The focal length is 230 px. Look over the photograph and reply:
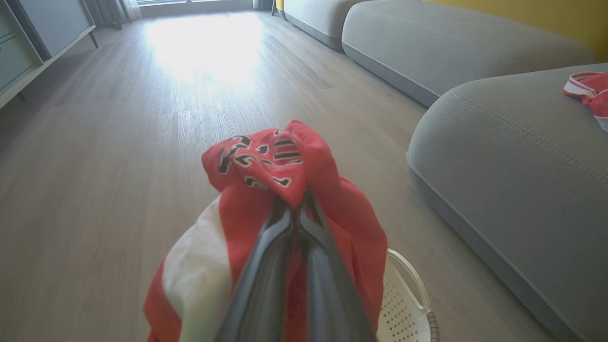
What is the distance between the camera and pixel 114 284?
20.96 inches

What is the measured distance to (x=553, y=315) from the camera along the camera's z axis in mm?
388

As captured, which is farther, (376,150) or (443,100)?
(376,150)

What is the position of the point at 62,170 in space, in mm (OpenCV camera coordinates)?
(-872, 19, 812)

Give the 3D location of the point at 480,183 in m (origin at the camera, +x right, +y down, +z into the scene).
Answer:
(0.373, 0.039, 0.475)

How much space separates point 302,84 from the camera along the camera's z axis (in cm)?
132.9

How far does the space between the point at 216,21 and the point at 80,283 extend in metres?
2.74

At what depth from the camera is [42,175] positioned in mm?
795

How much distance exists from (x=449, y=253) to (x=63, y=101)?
185.8cm

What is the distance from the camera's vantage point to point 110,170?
81.3 centimetres

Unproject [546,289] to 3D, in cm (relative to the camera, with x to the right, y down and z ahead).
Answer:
(43.9, 22.4, 38.9)

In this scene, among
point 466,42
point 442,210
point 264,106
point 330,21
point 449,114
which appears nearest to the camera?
point 449,114

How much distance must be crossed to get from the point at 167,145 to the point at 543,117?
1.10 m

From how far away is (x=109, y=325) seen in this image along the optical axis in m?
0.47

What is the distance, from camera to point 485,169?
46.1cm

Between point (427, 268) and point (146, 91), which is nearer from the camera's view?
point (427, 268)

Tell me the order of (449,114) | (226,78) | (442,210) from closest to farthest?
(449,114)
(442,210)
(226,78)

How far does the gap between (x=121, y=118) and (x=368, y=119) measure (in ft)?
3.76

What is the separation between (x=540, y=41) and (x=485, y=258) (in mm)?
825

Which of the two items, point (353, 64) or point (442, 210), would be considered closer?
point (442, 210)

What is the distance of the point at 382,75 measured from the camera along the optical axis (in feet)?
4.29

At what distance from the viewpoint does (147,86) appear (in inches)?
51.98

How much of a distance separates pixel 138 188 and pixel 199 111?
19.33 inches
